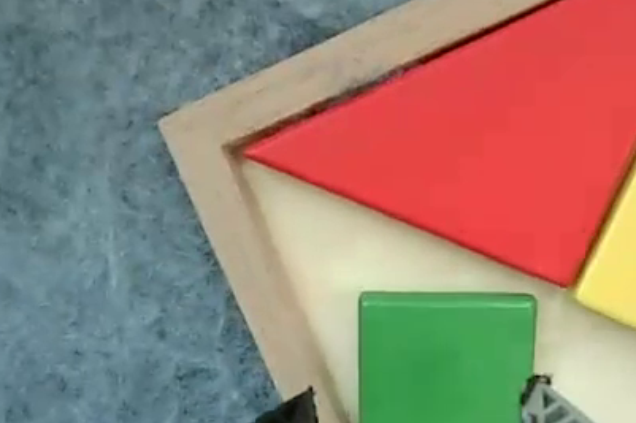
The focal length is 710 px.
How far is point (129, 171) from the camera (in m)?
0.15
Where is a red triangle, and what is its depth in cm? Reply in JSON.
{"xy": [500, 146], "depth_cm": 13.4}
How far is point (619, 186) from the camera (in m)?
0.13
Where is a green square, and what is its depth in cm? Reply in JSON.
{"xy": [446, 357], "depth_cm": 14.4}
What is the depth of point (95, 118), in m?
0.15
